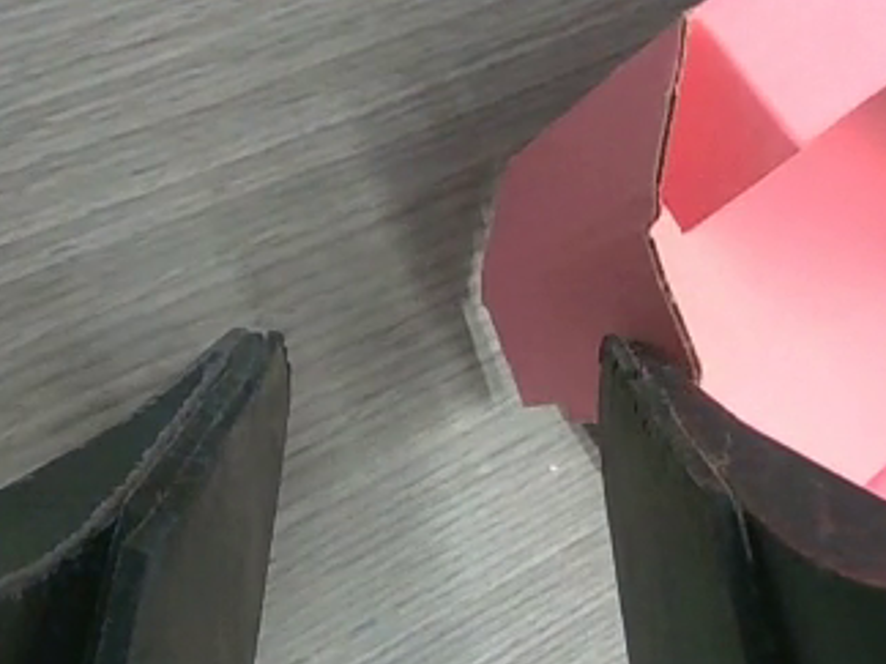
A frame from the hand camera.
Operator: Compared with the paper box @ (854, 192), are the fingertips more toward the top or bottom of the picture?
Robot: Bottom.
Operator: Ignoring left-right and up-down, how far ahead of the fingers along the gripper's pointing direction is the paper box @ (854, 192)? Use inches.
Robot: Roughly 3.2 in.
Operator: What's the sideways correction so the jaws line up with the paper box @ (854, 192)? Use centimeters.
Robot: 9.4 cm right.
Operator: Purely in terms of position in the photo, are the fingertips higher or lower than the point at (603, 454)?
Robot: Higher.
